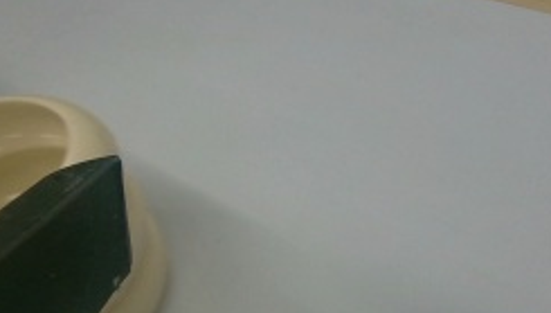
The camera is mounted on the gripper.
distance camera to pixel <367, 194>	11.0 inches
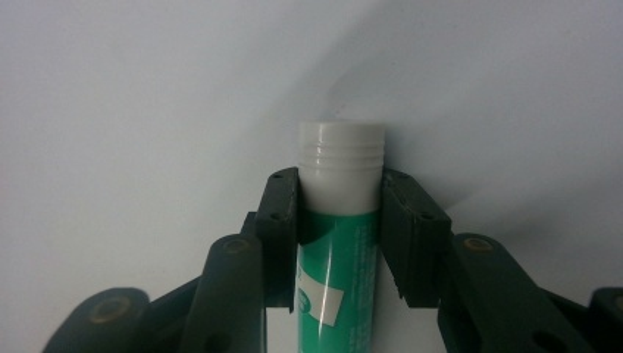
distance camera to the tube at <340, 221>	3.5 inches
